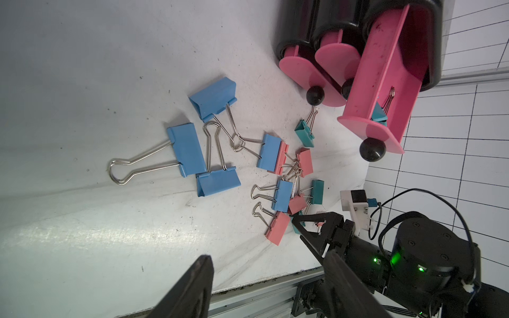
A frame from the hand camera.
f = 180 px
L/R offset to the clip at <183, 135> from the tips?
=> left: 0.080 m
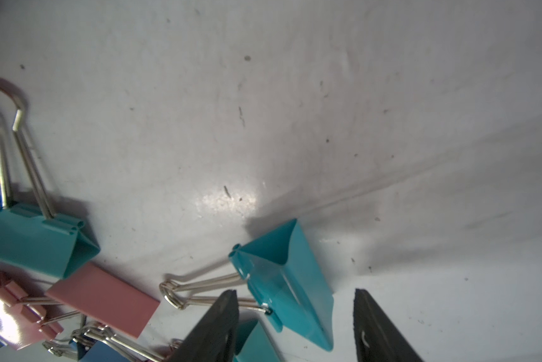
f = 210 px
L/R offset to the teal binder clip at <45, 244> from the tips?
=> left: 0.118 m
